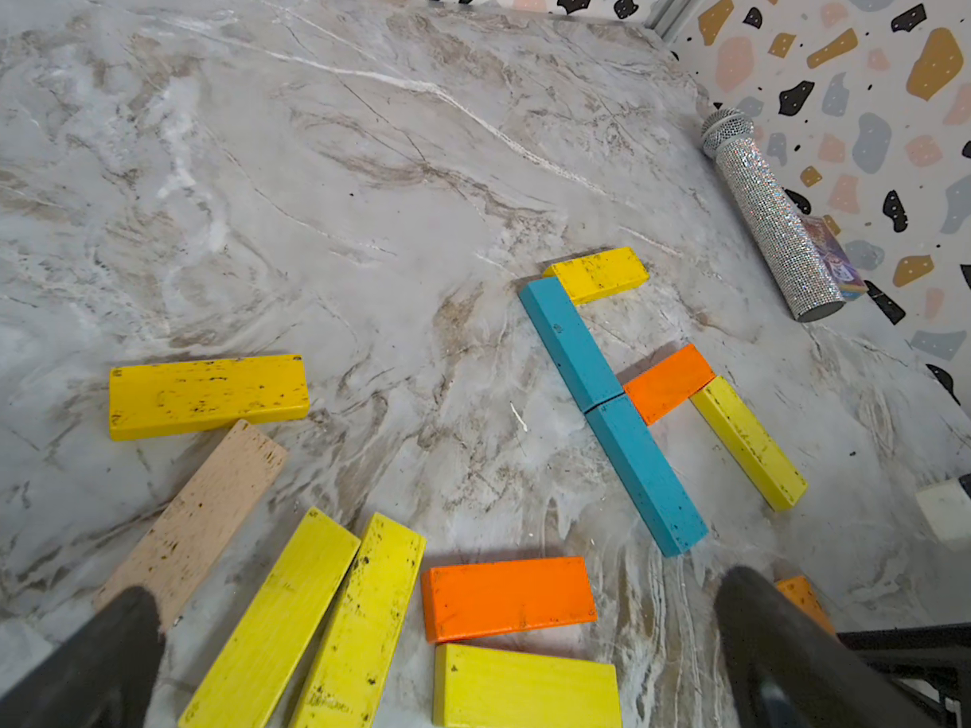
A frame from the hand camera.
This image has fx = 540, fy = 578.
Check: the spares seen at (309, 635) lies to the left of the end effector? yes
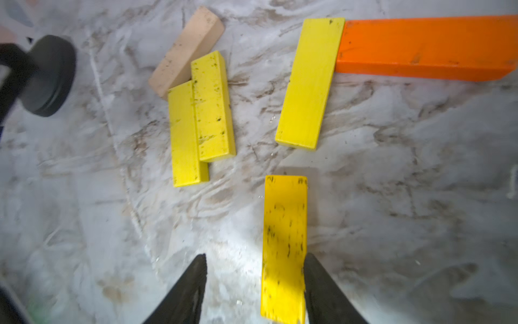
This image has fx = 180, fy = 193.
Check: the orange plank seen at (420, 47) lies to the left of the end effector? no
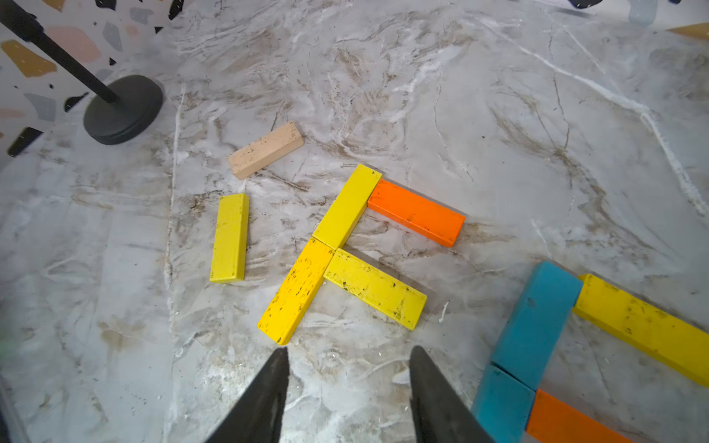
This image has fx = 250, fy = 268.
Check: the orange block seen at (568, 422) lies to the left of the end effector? no
